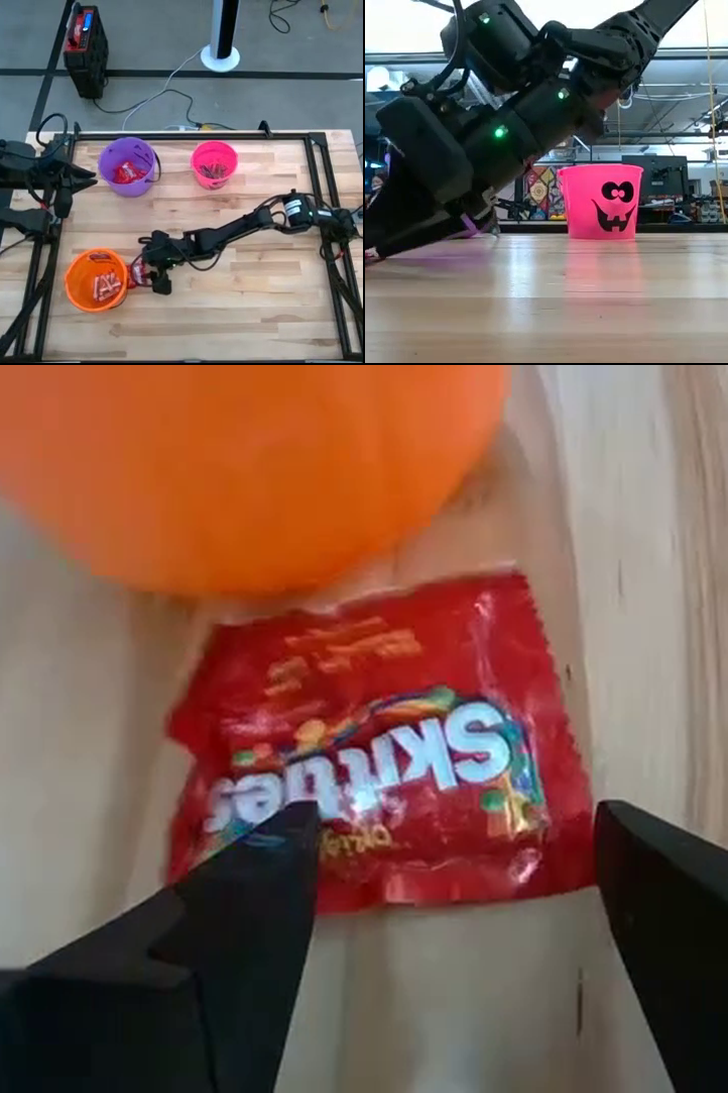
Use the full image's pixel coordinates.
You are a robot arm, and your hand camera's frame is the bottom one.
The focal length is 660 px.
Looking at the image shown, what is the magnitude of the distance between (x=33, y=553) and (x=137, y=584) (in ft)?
0.178

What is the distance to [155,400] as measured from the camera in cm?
9.2

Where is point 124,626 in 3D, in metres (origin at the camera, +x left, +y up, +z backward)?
(0.056, 0.024, -0.159)

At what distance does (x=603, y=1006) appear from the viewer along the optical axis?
3.86 inches

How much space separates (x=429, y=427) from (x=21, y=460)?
0.220 feet

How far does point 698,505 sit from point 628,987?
103 millimetres

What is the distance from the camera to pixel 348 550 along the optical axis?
13.3 cm

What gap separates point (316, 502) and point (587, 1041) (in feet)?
0.325

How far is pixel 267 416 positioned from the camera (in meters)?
0.098

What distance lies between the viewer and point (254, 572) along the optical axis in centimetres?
13.2

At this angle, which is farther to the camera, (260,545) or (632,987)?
(260,545)

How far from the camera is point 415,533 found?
0.496ft

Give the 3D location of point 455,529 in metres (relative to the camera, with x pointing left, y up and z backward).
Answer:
(-0.021, 0.046, -0.150)

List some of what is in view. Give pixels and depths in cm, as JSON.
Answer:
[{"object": "red packet", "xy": [374, 780], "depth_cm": 11.4}]

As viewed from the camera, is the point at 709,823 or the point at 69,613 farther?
the point at 69,613

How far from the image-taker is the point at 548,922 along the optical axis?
106 millimetres

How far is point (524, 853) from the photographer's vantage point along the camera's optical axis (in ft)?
0.355

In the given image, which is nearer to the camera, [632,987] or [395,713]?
[632,987]
